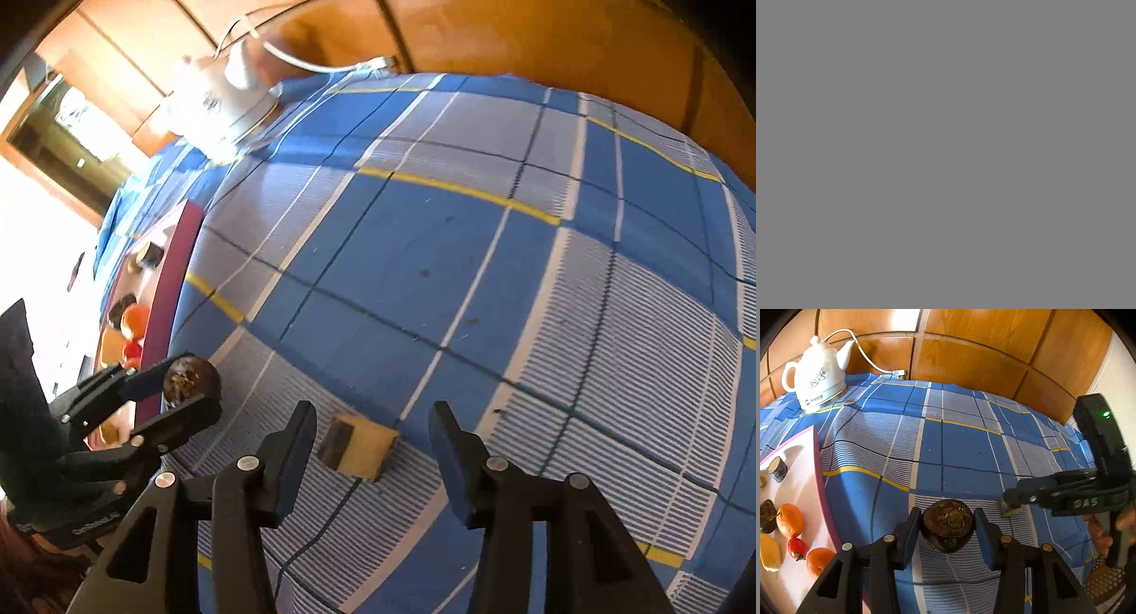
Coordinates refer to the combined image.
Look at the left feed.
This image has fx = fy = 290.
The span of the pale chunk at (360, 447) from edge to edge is 0.029 meters.
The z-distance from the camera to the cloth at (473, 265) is 0.159 meters.
